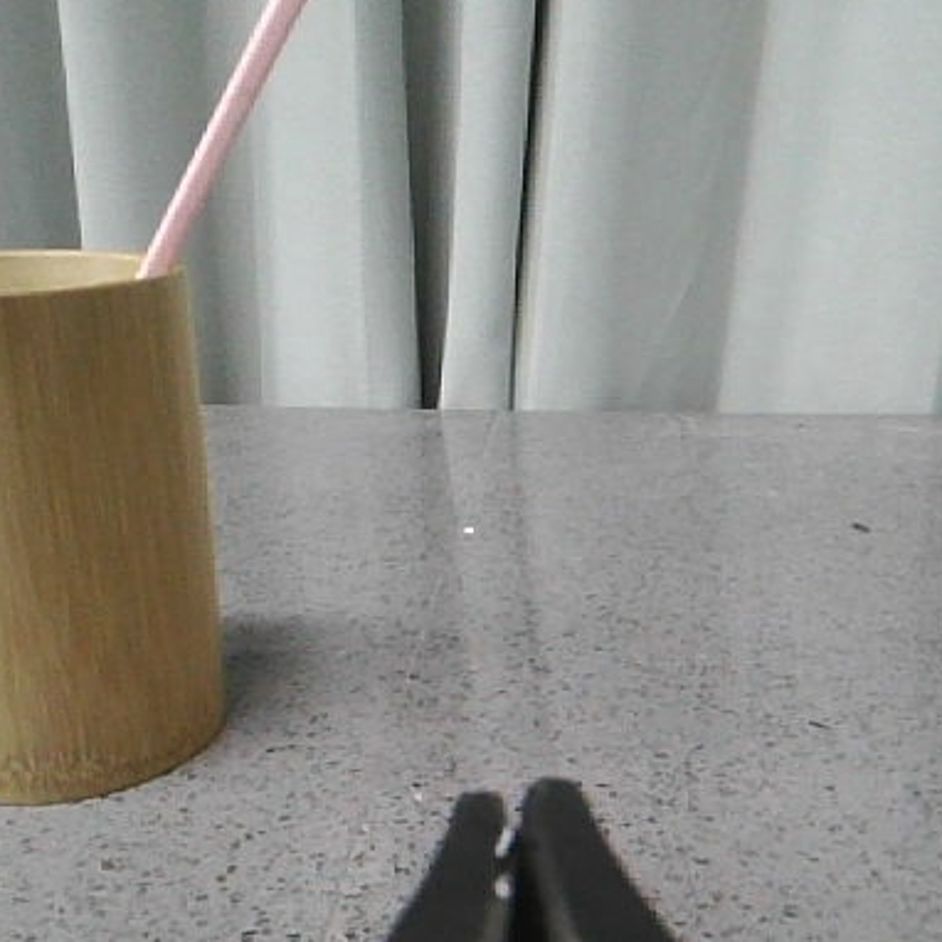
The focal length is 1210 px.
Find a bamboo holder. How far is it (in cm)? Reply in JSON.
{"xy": [38, 521], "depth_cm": 28.2}
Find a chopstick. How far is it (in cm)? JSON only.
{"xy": [228, 122], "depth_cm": 30.4}
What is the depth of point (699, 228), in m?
0.68
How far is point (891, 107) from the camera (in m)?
0.63
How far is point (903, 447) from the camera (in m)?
0.61
